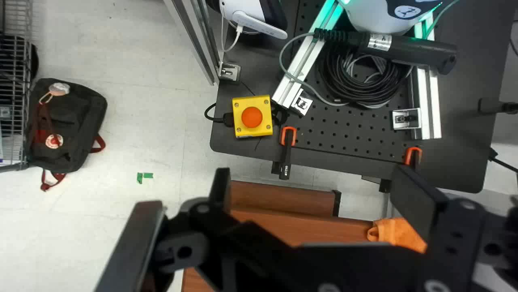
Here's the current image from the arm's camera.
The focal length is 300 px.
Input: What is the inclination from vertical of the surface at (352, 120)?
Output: 88 degrees
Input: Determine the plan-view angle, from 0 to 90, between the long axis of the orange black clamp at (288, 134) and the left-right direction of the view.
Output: 87 degrees
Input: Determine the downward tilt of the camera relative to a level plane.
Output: 88 degrees
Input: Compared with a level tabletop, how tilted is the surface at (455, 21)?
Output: 0 degrees
